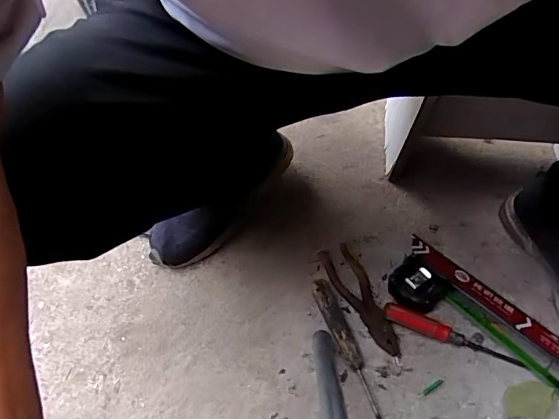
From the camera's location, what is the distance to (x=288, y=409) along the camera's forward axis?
545mm

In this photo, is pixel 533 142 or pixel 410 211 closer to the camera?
pixel 410 211

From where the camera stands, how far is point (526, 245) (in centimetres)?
66.1

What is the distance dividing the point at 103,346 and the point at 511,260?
60.8cm

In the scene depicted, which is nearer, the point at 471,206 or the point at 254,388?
the point at 254,388

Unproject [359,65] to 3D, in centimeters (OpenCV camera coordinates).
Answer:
(5.8, -10.5, 31.5)

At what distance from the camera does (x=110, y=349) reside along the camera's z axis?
59.1 cm

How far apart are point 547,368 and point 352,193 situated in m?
0.368

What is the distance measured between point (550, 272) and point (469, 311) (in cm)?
14.1

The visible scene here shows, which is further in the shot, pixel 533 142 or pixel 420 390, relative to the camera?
pixel 533 142

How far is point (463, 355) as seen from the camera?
0.578 meters

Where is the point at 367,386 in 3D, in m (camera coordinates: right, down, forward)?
(0.113, 0.226, 0.552)

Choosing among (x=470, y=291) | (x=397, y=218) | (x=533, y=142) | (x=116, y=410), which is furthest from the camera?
(x=533, y=142)

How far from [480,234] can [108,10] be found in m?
0.594

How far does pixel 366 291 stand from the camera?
0.622 metres

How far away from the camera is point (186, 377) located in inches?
22.35

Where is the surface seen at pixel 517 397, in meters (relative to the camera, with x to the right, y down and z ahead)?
(0.298, 0.237, 0.542)

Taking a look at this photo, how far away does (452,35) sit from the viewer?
322 millimetres

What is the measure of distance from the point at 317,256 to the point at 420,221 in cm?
18.2

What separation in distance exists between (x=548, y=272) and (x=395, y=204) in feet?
0.790

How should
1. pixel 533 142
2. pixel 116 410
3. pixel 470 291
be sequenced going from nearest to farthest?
pixel 116 410, pixel 470 291, pixel 533 142

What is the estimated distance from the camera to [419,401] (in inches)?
21.35

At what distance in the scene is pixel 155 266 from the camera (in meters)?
0.657
